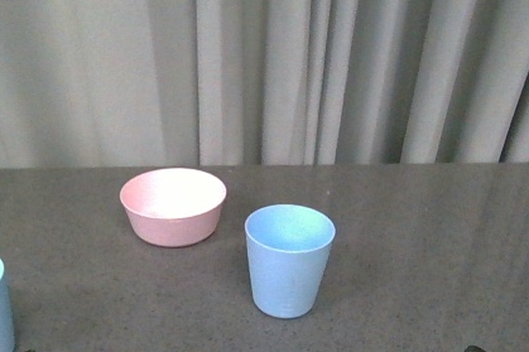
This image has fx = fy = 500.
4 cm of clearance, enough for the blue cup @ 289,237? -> no
